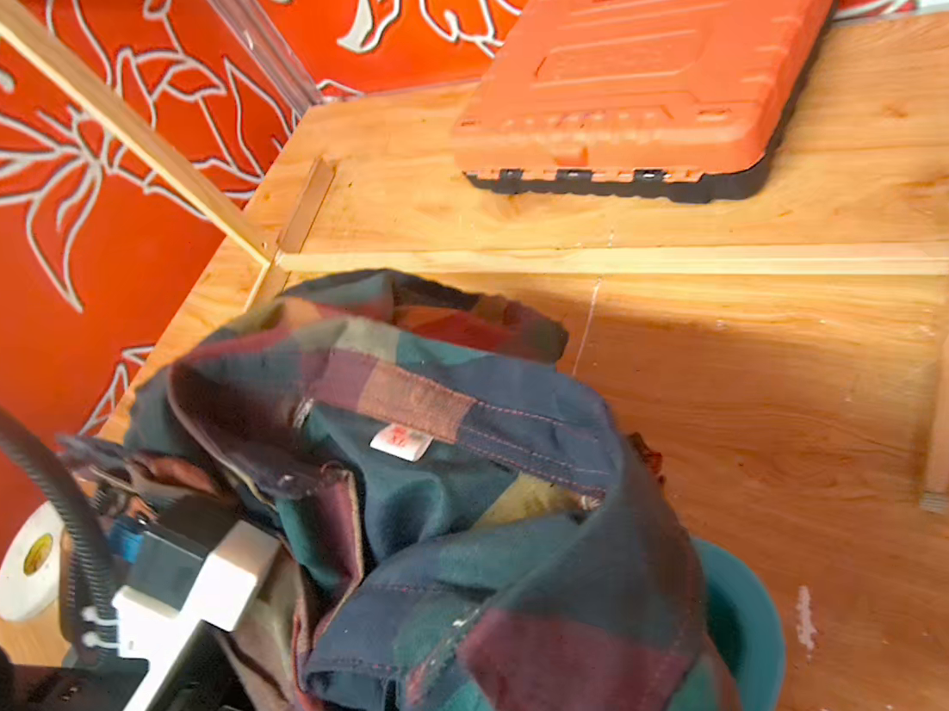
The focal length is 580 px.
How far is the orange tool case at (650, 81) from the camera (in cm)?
44.8
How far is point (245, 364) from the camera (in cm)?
25.7
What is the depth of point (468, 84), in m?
0.65
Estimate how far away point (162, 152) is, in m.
0.51
